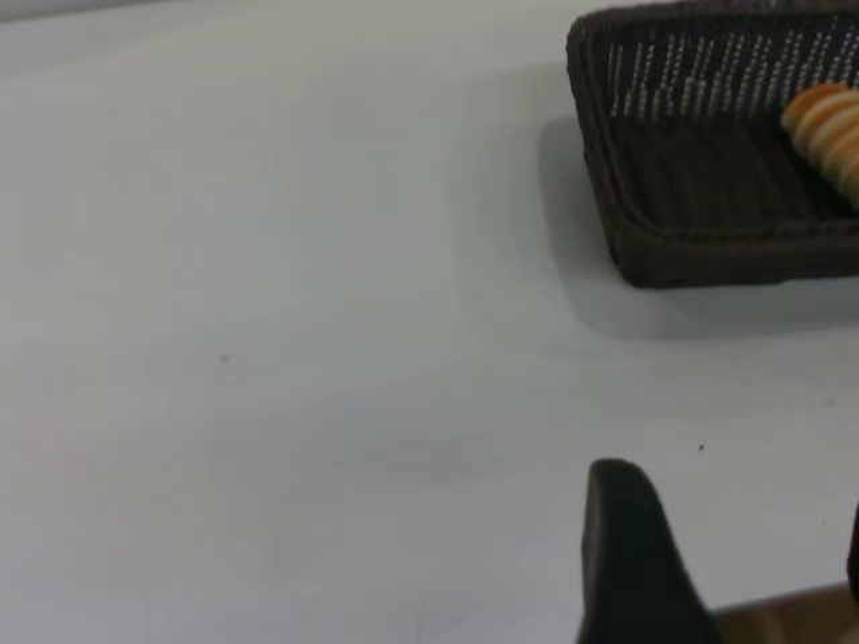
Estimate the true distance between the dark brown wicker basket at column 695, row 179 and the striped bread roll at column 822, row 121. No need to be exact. Approximately 4 inches.
